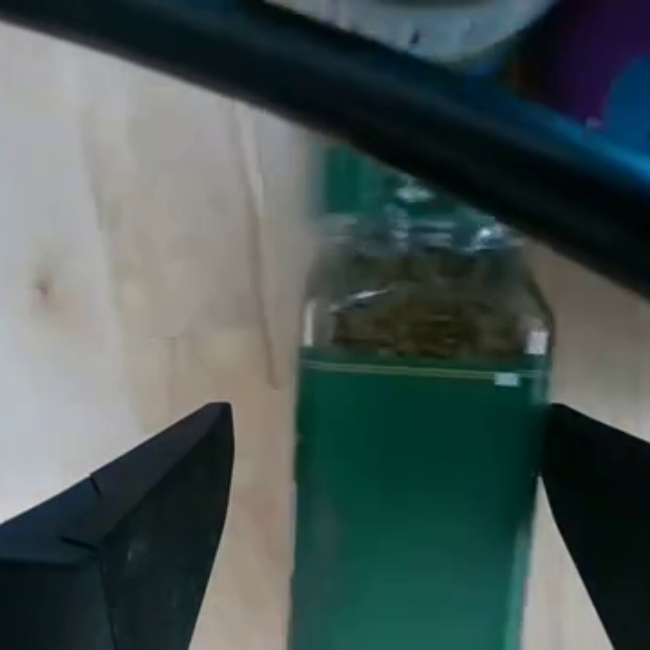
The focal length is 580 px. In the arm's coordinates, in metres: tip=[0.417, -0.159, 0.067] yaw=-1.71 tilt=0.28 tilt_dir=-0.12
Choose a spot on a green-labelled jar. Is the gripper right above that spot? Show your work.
Green-labelled jar: pixel (421, 454)
Where the gripper would land: (385, 424)
Offset right in the picture ~ 0.005 m
Offset up in the picture ~ -0.002 m
Picture right, in the arm's axes = (cos(yaw), sin(yaw)) = (cos(-1.71), sin(-1.71)) = (-0.139, -0.990)
Picture up, in the arm's axes = (-sin(yaw), cos(yaw)) = (0.990, -0.139)
Move = offset right * picture right + offset up * picture up = 0.005 * (-0.139, -0.990) + (-0.002) * (0.990, -0.139) = (-0.003, -0.005) m
Target = tip + move = (0.417, -0.159) + (-0.003, -0.005) = (0.414, -0.164) m
Distance to move = sqrt((-0.003)**2 + (-0.005)**2) = 0.006 m
Lined up (within 0.02 m)? 0.006 < 0.02, so yes
